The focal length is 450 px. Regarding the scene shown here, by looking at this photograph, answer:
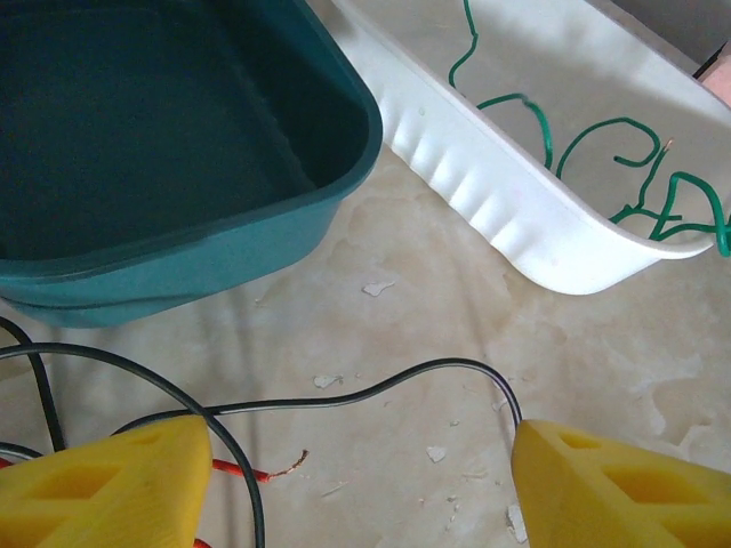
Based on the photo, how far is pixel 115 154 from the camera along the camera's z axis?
8.46 inches

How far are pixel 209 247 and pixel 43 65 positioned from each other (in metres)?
0.178

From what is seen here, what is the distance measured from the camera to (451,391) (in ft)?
0.653

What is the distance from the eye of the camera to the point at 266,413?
0.176 metres

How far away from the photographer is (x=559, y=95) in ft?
1.033

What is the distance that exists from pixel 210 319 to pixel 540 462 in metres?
0.145

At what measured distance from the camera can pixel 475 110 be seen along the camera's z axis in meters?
0.195

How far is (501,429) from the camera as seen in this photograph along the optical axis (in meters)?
0.196

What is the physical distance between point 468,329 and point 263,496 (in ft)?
0.384

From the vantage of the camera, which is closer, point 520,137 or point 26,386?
point 26,386

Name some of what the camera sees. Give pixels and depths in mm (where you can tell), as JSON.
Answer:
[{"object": "teal tray", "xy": [138, 127], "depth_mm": 226}, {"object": "black cable", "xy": [434, 363]}]

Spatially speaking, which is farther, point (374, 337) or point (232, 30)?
point (232, 30)

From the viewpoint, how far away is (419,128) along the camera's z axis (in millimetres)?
227

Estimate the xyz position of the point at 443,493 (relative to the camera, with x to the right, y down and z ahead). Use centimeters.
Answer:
(3.4, 8.5, 17.7)

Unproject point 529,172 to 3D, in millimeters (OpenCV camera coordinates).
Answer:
(72, -44, 188)

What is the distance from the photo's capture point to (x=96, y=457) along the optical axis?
0.073m

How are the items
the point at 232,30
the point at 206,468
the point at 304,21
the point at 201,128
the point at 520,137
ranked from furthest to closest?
the point at 520,137
the point at 232,30
the point at 201,128
the point at 304,21
the point at 206,468

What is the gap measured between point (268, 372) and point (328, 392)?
26 mm
